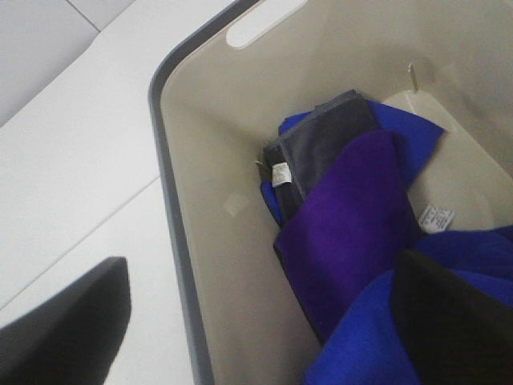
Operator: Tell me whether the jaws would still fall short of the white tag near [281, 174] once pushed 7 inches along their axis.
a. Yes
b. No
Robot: a
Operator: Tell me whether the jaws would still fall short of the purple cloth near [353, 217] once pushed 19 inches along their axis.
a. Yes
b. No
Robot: b
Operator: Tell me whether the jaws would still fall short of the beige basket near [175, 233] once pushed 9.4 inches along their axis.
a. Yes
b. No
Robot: b
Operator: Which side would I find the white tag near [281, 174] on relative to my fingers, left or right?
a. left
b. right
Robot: b
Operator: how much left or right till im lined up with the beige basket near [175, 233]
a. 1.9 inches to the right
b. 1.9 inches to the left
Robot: b
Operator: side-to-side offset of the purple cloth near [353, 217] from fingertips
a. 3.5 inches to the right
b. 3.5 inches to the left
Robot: a
